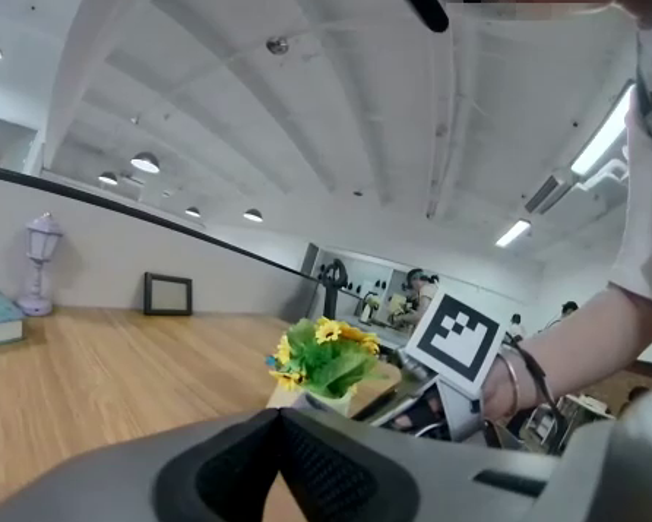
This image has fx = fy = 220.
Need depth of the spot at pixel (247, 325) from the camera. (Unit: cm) 68.6cm.
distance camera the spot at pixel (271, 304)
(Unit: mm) 1047mm.
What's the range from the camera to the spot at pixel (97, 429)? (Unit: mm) 95mm.
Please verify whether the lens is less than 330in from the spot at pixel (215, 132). Yes.
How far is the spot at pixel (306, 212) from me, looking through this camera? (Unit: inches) 242.9in.
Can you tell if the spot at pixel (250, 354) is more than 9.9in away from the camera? Yes.
